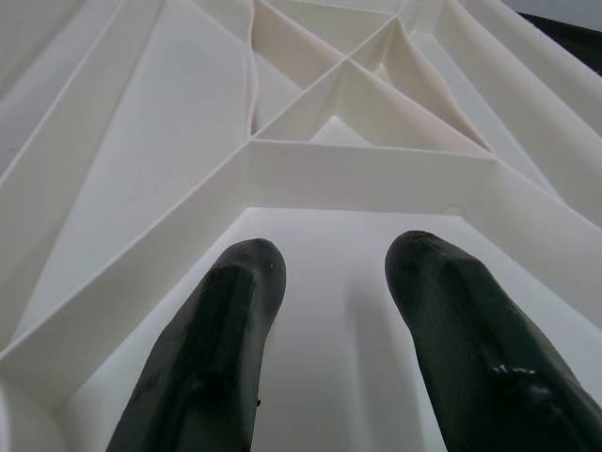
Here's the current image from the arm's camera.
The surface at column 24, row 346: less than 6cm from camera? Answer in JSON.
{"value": false}
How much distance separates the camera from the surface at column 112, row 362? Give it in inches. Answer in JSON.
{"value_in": 4.2}
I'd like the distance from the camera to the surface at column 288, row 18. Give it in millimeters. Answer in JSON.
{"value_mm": 213}
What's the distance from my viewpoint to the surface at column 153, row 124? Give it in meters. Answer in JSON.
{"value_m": 0.174}
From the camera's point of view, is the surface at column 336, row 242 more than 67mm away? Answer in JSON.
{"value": true}
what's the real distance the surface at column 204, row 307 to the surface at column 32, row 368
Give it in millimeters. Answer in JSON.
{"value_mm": 59}
